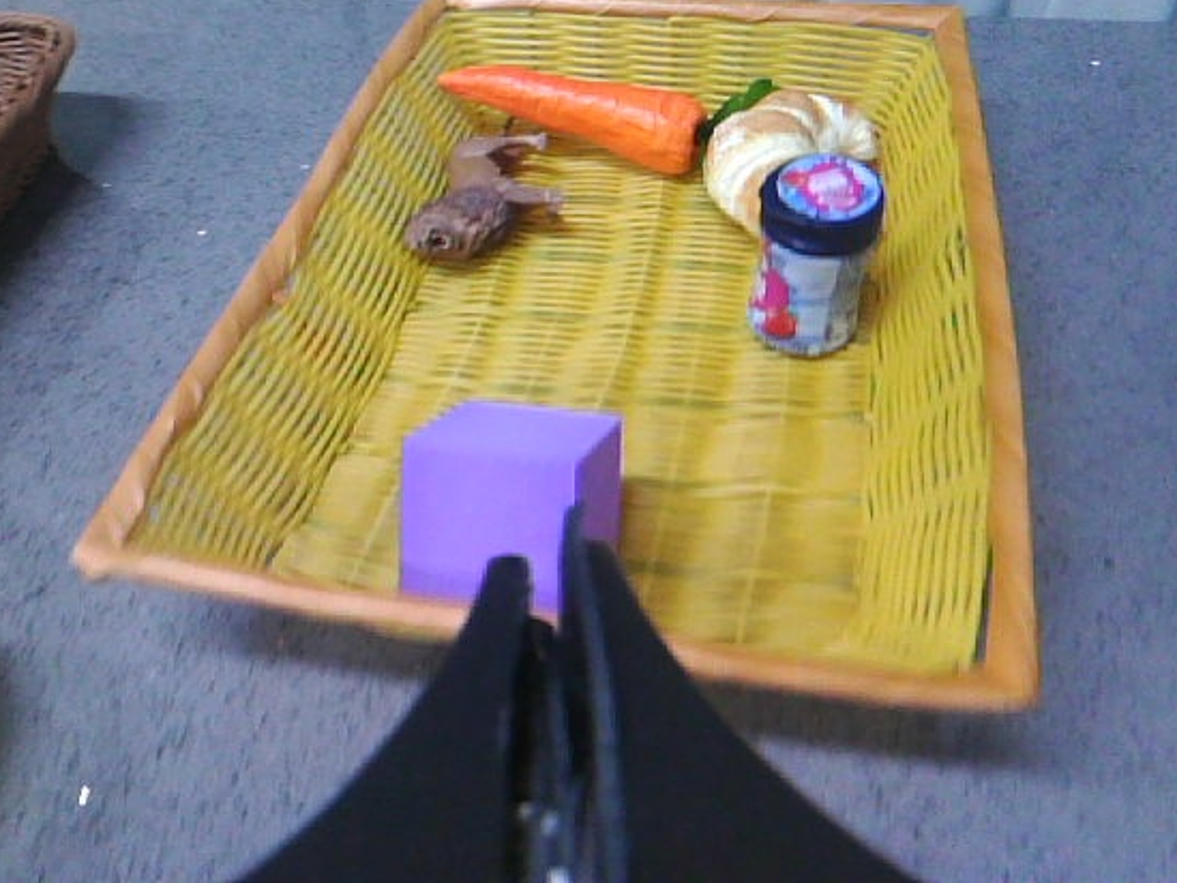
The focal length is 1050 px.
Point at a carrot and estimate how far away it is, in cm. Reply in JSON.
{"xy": [642, 123], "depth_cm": 53.0}
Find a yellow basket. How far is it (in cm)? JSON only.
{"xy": [828, 519], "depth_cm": 40.5}
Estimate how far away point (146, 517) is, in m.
0.35
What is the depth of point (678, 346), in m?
0.48
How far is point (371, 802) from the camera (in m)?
0.07
